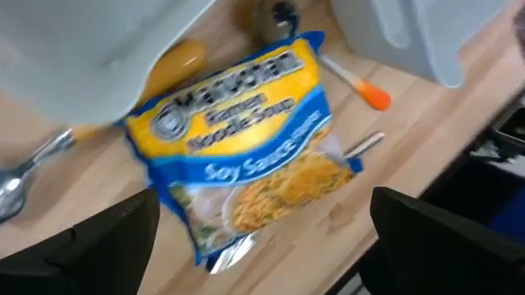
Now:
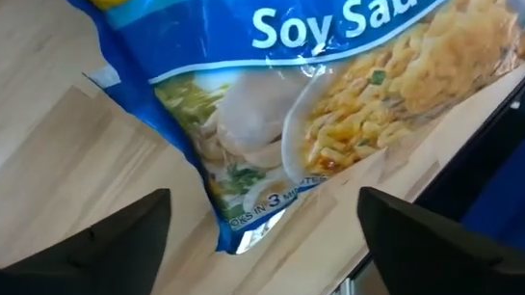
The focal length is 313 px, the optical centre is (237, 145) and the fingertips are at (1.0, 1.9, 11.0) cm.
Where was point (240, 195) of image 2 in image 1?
[204, 238]
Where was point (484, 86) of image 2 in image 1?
[329, 191]
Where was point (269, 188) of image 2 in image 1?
[219, 236]
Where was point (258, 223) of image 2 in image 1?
[215, 252]
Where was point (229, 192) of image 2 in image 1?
[199, 236]
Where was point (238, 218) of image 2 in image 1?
[204, 250]
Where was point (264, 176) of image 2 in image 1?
[215, 230]
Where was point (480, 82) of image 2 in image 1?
[325, 189]
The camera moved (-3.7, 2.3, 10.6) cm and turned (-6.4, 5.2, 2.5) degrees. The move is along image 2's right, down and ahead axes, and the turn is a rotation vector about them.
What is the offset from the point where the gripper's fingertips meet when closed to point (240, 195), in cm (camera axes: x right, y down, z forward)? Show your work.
Same point in image 1: (204, 238)
Lens distortion: small
Corrected for the turn = (204, 238) rotated by (6.4, -5.2, -2.5) degrees = (179, 204)
Disparity in x = 179 - 240 = -61 px
Pixels from centre = 179 - 237 = -58 px
Depth = (focal length * move right - pixels from centre * move ahead) / disparity = (313 * (-3.7) - (-58) * 10.6) / (-61) = (-1158.1 - (-614.8)) / (-61) = -543.3 / (-61) = 8.9 cm
Right of the camera = (x - centre x) * depth / focal length = (240 - 237) * 8.9 / 313 = 0.1 cm
Down from the camera = (y - centre y) * depth / focal length = (195 - 145) * 8.9 / 313 = 1.4 cm
Offset = (right, down, depth) - fingertips = (0.1, 1.4, 8.9) - (1.0, 1.9, 11.0) = (-0.9, -0.5, -2.1) cm
Between the fingers? maybe
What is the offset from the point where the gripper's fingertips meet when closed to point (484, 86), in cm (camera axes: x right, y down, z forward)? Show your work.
Same point in image 1: (329, 191)
Lens distortion: small
Corrected for the turn = (329, 191) rotated by (6.4, -5.2, -2.5) degrees = (299, 152)
Disparity in x = 299 - 484 = -185 px
Pixels from centre = 299 - 237 = 62 px
Depth = (focal length * move right - pixels from centre * move ahead) / disparity = (313 * (-3.7) - 62 * 10.6) / (-185) = (-1158.1 - 657.2) / (-185) = -1815.3 / (-185) = 9.8 cm
Right of the camera = (x - centre x) * depth / focal length = (484 - 237) * 9.8 / 313 = 7.7 cm
Down from the camera = (y - centre y) * depth / focal length = (86 - 145) * 9.8 / 313 = -1.8 cm
Offset = (right, down, depth) - fingertips = (7.7, -1.8, 9.8) - (1.0, 1.9, 11.0) = (6.7, -3.7, -1.2) cm
Between the fingers? no
